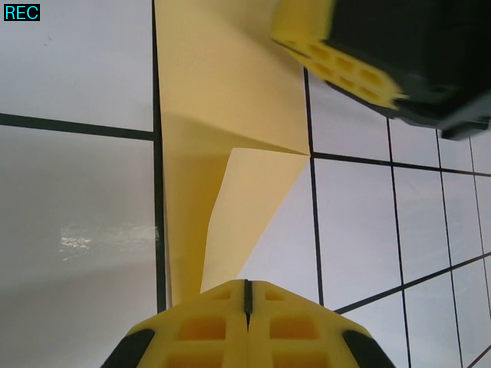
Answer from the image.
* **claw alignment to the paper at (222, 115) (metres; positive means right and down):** [-0.013, -0.036]
